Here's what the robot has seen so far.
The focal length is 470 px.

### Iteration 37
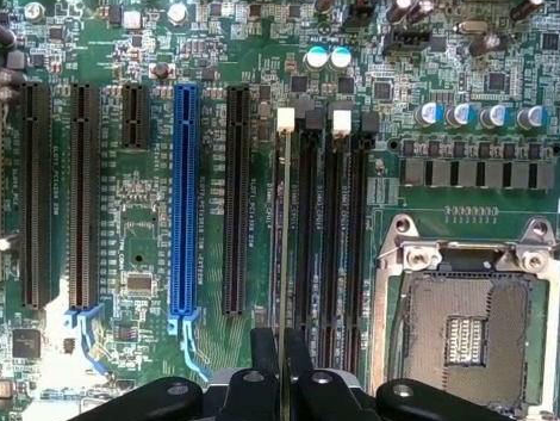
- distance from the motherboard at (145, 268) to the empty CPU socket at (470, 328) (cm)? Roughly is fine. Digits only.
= 14
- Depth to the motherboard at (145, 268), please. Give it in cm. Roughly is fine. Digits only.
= 19
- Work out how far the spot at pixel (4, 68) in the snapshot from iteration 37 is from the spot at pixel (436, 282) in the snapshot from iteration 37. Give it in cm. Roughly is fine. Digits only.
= 19

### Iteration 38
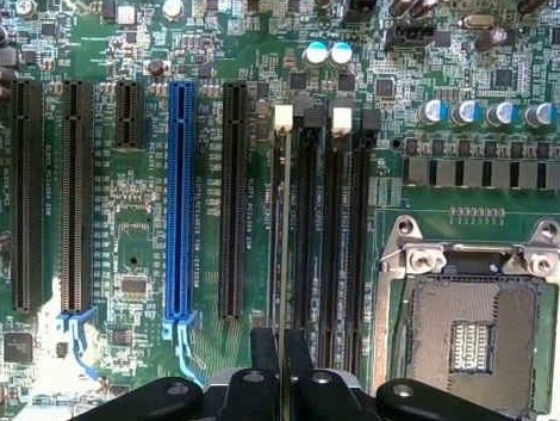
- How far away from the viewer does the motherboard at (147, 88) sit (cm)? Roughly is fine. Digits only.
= 18
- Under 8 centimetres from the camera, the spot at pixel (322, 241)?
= No.

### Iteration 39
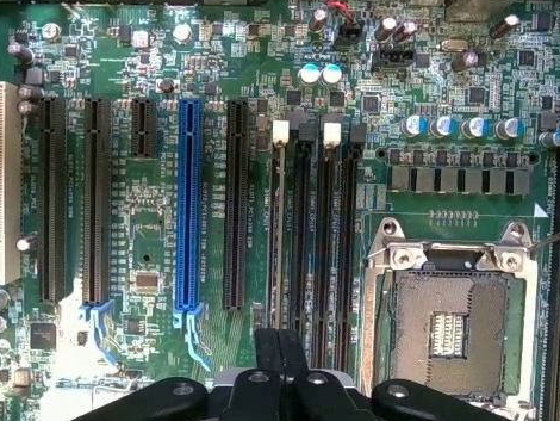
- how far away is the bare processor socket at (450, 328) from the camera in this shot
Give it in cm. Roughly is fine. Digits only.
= 21

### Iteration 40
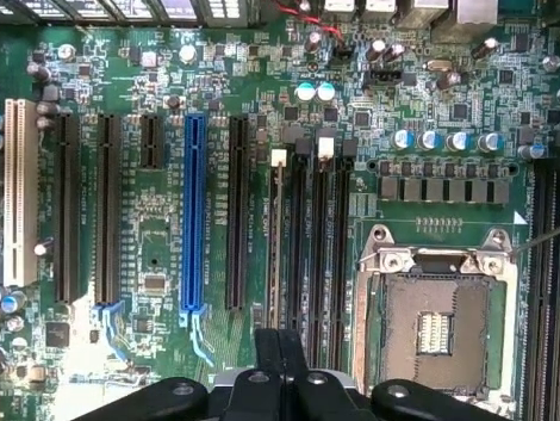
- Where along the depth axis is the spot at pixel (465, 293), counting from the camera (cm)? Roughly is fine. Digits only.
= 23
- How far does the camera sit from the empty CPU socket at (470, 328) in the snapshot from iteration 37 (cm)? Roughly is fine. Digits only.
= 20
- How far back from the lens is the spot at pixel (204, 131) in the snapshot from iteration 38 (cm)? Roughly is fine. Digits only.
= 18
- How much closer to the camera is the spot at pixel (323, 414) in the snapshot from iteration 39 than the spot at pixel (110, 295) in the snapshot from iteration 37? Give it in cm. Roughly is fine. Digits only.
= 10
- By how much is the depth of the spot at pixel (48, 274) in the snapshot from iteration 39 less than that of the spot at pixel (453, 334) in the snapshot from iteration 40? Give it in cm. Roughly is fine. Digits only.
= 3
